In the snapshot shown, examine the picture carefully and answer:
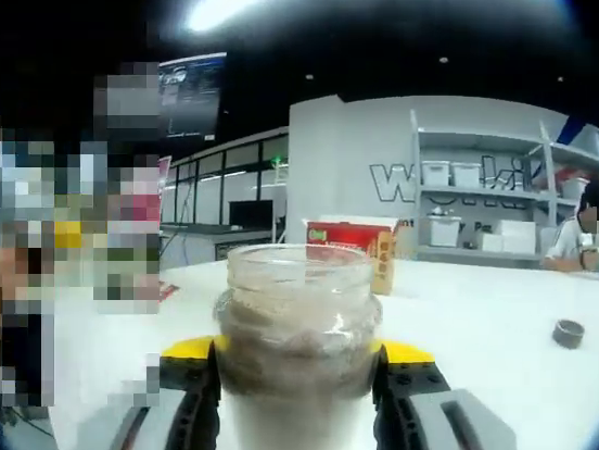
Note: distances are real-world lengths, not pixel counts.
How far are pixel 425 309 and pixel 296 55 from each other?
258.6cm

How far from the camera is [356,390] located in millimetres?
71

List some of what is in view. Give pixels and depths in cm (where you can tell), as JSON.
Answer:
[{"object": "small dark round lid", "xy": [569, 332]}, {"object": "Nescafe box", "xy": [351, 239], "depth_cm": 56.5}, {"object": "clear glass jar", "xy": [296, 327]}]

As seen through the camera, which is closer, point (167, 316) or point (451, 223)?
point (167, 316)

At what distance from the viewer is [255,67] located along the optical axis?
2.202m

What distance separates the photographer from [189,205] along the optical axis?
5.143 metres

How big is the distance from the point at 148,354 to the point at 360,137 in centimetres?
303.0

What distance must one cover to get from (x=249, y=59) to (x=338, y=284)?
276.7 cm

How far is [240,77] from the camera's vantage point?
2389mm

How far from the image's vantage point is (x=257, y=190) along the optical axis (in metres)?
4.146

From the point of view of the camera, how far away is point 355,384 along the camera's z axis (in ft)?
0.231

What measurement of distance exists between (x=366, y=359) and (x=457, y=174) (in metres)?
2.271

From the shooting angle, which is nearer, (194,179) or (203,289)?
(203,289)

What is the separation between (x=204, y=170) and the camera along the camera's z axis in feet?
16.168

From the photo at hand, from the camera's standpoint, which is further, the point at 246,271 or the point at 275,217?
the point at 275,217

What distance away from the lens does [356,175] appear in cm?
282.2

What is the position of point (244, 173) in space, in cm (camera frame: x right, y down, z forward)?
(-106.5, -101.0, 433.2)

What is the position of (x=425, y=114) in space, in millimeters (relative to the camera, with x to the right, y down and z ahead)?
(1571, -1389, 2317)
